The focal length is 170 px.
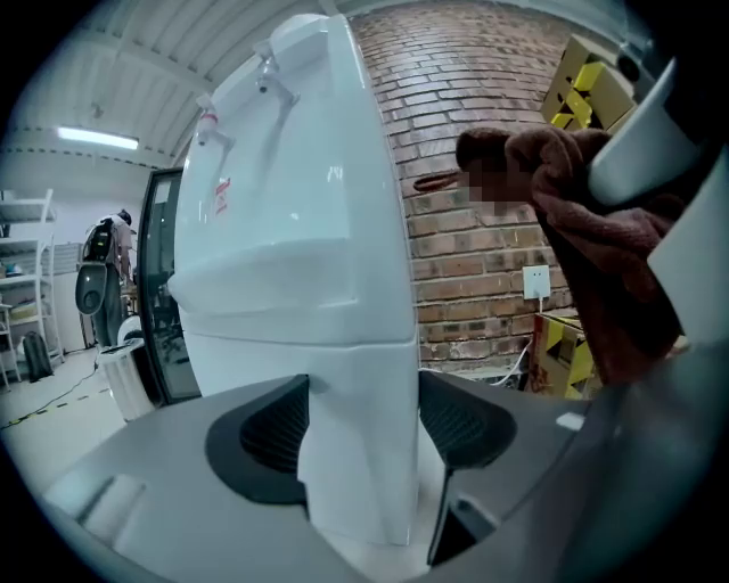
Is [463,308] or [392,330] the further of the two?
[463,308]

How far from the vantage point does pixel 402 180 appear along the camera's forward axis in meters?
0.45

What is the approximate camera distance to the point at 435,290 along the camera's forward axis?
1.481 ft

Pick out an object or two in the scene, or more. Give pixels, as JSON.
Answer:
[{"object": "water dispenser", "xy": [302, 227]}, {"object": "cabinet", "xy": [353, 479]}]

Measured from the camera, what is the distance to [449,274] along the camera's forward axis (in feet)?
1.43

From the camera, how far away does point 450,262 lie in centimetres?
43.2

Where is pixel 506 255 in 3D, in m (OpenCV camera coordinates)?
(0.383, -0.093, 0.377)

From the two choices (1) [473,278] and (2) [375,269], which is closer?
(2) [375,269]

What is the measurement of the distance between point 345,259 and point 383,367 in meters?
0.06

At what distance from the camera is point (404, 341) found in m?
0.08

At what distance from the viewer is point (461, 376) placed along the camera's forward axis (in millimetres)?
431

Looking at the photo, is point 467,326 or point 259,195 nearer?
point 259,195

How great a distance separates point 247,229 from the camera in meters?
0.14

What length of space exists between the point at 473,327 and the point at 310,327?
1.571 ft

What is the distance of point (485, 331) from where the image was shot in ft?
1.35

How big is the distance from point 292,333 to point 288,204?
110mm

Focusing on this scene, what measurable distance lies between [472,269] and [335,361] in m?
0.46

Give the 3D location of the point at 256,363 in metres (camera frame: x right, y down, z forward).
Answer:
(-0.072, 0.050, 0.100)
